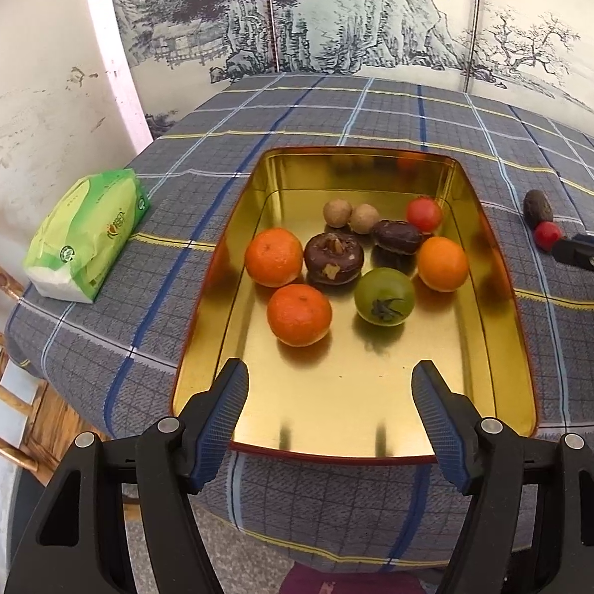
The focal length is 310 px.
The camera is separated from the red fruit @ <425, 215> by 231 millimetres.
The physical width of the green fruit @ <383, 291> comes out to 36 millimetres.
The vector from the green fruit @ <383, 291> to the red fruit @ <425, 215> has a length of 91 millimetres.
